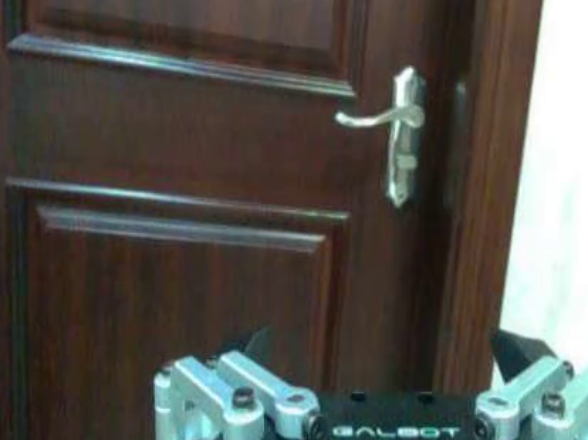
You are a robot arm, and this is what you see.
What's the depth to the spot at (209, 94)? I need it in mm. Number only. 642
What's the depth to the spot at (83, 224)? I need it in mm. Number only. 676
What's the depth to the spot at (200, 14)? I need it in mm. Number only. 625
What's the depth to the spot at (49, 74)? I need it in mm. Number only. 639
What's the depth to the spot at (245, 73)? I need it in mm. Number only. 637
